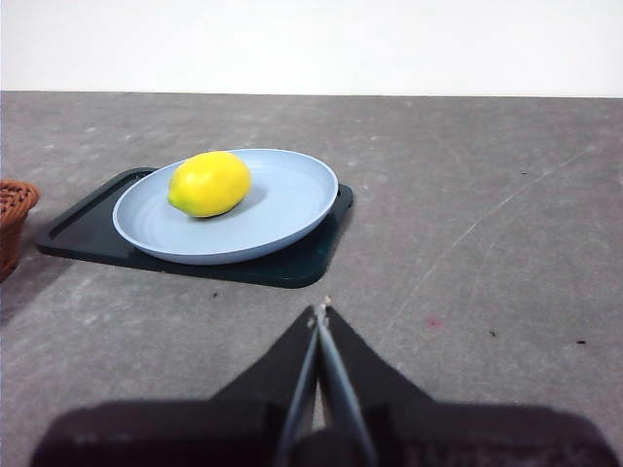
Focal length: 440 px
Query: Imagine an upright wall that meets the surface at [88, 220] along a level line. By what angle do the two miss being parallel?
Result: 89°.
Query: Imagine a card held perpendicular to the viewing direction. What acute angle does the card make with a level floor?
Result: 57°.
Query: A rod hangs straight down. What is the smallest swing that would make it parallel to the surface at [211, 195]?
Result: 9°.
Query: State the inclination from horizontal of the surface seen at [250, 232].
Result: 1°.
